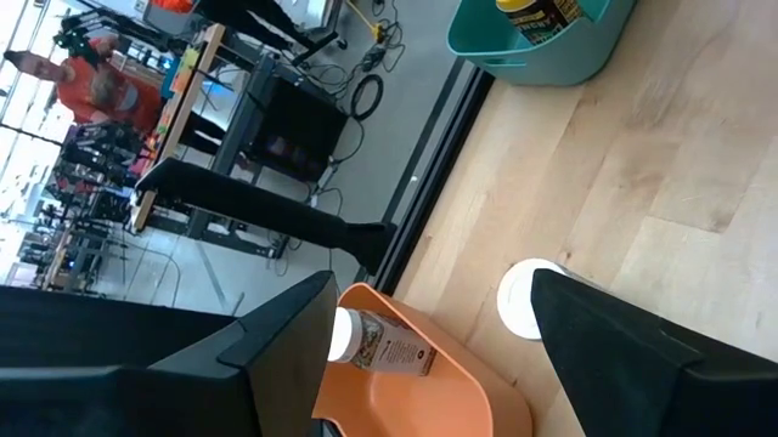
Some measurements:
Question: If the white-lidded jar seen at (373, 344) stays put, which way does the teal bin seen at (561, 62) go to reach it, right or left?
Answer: Left

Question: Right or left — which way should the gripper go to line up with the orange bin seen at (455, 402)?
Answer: Right

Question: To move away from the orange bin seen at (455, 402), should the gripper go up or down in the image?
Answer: Up

